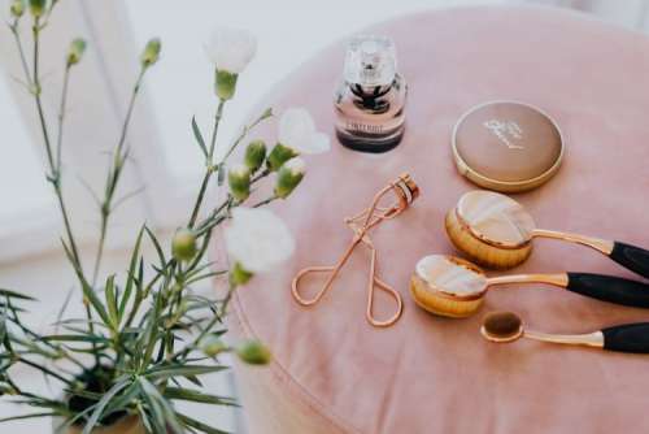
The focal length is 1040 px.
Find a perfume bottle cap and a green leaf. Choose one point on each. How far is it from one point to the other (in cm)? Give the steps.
Perfume bottle cap: at (370, 61), depth ≈ 71.1 cm
Green leaf: at (181, 370), depth ≈ 60.9 cm
Difference across the image ≈ 22.7 cm
Depth difference = 71.1 − 60.9 = 10.2 cm
Total distance = √(difference across the image² + depth difference²) = √(22.7² + 10.2²) = 24.9 cm
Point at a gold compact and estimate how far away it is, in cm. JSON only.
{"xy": [506, 146], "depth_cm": 74.7}
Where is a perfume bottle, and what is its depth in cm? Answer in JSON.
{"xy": [370, 96], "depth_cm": 71.9}
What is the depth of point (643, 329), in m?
0.662
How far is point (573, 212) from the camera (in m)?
0.723
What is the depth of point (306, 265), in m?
0.702
